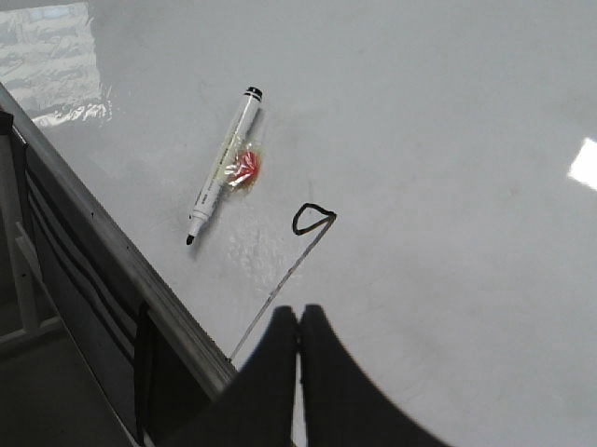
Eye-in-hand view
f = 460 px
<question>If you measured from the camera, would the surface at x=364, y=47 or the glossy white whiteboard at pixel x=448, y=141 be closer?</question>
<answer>the glossy white whiteboard at pixel x=448, y=141</answer>
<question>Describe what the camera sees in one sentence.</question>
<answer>A dark gripper is over a shiny white surface holding a white marker with black ends, a small clear and red item beside it, and a thin stick-like item with a black loop at one end.</answer>
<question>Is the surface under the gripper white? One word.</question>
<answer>Yes</answer>
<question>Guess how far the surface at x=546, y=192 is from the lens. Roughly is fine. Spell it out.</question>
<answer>twenty-seven centimetres</answer>
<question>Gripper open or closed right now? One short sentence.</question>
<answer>The gripper looks closed or almost closed.</answer>
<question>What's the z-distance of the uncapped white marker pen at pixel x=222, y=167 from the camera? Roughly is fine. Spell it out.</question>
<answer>thirty-seven centimetres</answer>
